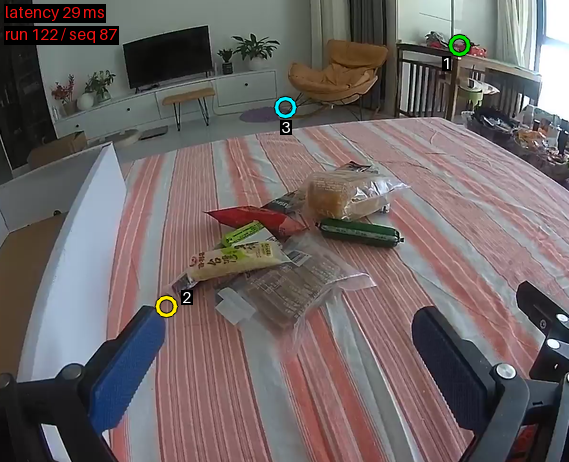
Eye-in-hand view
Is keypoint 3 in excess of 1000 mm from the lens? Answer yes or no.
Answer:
yes
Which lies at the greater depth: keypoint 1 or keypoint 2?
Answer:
keypoint 1
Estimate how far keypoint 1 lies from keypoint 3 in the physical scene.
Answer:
approximately 1859 mm
